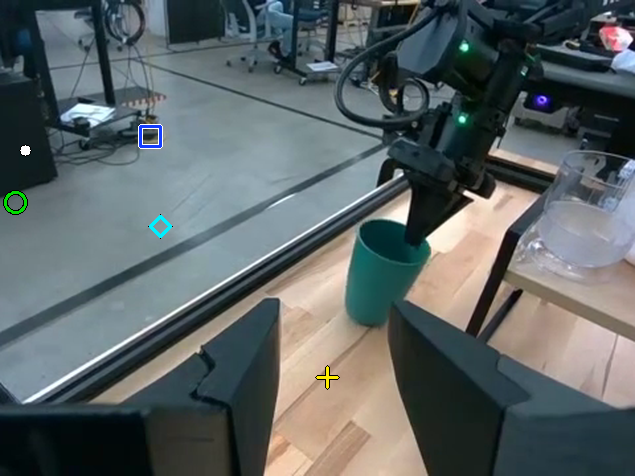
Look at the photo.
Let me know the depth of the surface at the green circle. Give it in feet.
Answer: ~7.1 ft
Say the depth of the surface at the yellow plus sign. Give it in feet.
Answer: ~1.4 ft
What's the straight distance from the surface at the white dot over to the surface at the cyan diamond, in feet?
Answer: ~2.8 ft
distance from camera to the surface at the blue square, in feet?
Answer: ~9.9 ft
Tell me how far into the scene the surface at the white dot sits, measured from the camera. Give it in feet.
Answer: ~7.1 ft
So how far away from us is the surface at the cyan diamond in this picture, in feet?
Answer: ~6.9 ft
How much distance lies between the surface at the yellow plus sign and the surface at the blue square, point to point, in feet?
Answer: ~9.8 ft
